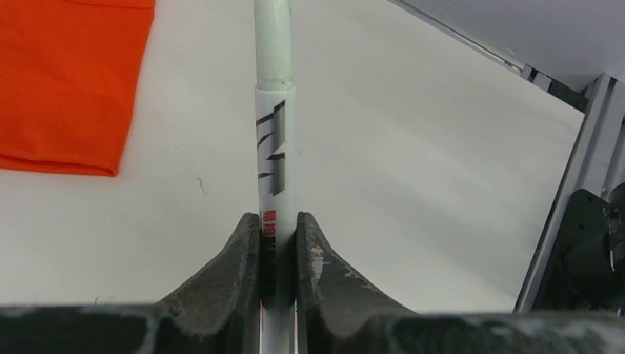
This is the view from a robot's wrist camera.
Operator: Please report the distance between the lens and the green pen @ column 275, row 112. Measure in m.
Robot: 0.106 meters.
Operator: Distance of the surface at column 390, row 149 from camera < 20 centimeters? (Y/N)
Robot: N.
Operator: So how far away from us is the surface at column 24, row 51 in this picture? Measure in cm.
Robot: 43.3 centimeters.
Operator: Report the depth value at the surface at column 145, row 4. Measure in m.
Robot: 0.493 meters.
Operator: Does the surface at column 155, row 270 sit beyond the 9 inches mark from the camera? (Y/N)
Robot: Y.
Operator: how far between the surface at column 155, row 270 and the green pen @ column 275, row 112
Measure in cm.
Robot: 31.9 centimeters.
